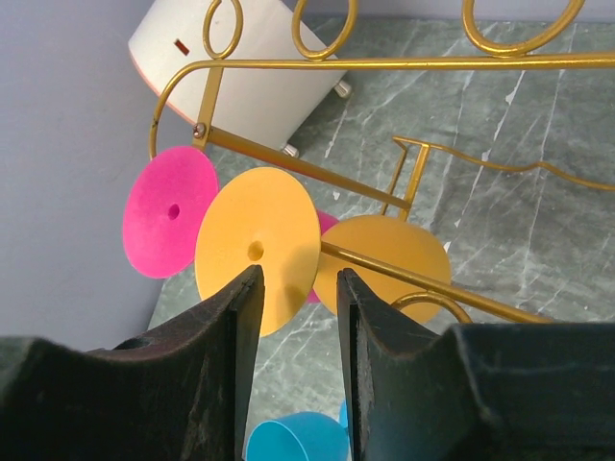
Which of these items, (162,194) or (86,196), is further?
(86,196)

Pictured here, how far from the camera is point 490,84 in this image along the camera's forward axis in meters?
0.450

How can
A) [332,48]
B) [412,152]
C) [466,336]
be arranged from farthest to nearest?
1. [412,152]
2. [332,48]
3. [466,336]

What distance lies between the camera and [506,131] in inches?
16.99

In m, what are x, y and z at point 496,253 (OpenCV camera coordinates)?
(0.202, 0.028, 0.419)

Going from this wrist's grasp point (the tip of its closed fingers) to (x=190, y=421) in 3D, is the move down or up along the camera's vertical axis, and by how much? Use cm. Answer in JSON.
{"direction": "down", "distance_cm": 1.7}

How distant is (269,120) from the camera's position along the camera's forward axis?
0.486 m

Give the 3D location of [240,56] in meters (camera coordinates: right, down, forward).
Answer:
(-0.082, -0.190, 0.416)

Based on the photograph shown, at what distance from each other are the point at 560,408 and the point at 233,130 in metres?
0.473

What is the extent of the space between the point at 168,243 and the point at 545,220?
375 mm

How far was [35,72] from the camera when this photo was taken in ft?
1.762

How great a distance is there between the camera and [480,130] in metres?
0.449

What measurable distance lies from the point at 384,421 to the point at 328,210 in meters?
0.501

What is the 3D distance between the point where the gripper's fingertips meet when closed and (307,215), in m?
0.022

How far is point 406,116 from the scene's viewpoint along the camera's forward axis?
0.510 metres

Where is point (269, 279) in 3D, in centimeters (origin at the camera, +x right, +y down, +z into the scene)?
(-1.9, 2.2, 16.2)

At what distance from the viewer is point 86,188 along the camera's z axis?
642 millimetres

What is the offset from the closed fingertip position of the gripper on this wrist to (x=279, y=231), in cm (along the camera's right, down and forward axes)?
(-1.2, -1.5, 1.4)

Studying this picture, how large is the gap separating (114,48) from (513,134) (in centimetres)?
60.1

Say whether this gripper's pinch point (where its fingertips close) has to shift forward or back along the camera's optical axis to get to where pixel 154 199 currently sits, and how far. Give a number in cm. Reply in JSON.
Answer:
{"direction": "forward", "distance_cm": 7.0}

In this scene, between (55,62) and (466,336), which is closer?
(466,336)

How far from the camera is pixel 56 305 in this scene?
67.4cm

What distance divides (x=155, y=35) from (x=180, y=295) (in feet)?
1.558

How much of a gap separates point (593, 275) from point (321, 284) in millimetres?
302

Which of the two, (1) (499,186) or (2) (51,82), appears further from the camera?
(2) (51,82)

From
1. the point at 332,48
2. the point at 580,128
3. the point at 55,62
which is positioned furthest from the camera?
the point at 55,62

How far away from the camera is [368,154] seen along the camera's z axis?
1.758ft
